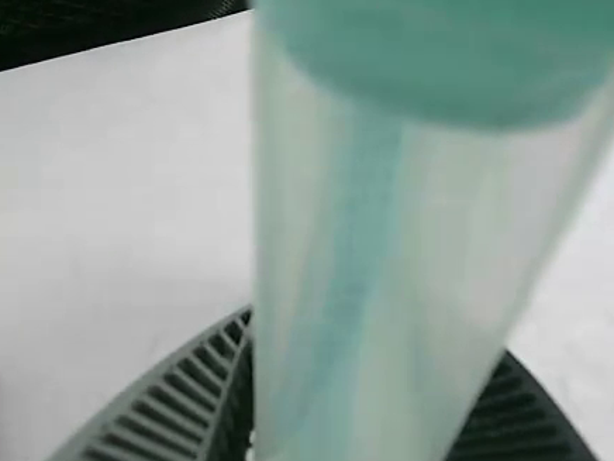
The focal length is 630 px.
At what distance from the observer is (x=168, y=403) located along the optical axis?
3.93 inches

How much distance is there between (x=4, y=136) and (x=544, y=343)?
0.289 meters

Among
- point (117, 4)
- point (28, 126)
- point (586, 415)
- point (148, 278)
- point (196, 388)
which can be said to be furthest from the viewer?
point (117, 4)

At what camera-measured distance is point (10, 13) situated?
65.6 centimetres

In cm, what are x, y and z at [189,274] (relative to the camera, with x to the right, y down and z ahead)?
(-5.1, 1.9, 27.5)

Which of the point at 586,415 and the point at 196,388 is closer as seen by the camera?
the point at 196,388

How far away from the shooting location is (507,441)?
0.095 meters

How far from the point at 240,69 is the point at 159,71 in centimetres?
4.8

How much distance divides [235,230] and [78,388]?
3.62 inches

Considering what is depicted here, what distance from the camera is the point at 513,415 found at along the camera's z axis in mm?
99

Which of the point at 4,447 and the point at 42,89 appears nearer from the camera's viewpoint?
the point at 4,447

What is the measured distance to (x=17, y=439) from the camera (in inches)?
9.15

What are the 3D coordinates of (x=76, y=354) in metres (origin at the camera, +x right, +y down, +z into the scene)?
(-0.090, 0.048, 0.254)

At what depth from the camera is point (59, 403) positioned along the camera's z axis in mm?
240

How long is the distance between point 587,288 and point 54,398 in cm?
21.1

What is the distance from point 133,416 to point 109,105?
0.293 meters

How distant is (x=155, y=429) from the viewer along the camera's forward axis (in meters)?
0.095

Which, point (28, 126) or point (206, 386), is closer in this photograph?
point (206, 386)

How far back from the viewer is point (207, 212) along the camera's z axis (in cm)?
29.9

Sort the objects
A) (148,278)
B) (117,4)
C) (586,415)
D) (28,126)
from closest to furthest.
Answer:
1. (586,415)
2. (148,278)
3. (28,126)
4. (117,4)

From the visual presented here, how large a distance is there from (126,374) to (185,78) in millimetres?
191

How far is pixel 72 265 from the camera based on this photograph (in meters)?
0.284

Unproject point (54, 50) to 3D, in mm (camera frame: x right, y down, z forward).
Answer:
(-278, -198, 694)
